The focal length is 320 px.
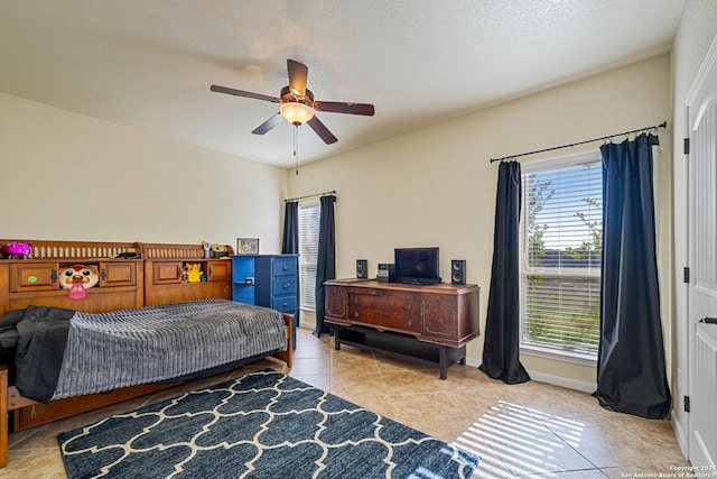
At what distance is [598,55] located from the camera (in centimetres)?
249

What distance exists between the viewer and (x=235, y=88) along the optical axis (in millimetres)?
2945

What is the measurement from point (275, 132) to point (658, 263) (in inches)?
157

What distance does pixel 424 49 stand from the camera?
2428mm

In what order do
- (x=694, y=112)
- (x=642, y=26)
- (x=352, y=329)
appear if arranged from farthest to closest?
(x=352, y=329) > (x=642, y=26) > (x=694, y=112)

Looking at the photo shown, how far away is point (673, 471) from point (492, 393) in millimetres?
1185

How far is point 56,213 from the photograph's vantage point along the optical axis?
11.1 ft

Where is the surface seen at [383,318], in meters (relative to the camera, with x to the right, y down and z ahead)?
(0.28, 0.87, 3.57)

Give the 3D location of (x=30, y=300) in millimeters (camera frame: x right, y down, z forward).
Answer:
(-3088, 570, 3043)

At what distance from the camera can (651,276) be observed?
2.38 metres

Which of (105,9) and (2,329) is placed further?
(2,329)

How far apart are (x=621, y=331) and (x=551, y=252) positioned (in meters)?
0.83

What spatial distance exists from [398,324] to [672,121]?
2.78m

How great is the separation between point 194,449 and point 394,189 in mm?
3305

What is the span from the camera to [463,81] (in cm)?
287

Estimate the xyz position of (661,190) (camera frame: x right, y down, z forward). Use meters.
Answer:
(2.30, -0.37, 2.45)

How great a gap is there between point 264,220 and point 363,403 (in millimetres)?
3597

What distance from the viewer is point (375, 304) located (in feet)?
11.9

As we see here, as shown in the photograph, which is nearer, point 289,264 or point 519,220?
point 519,220

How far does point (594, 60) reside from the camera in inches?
100

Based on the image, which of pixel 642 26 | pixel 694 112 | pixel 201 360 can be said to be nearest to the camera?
pixel 694 112

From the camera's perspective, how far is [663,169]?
245cm

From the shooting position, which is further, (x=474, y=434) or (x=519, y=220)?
(x=519, y=220)
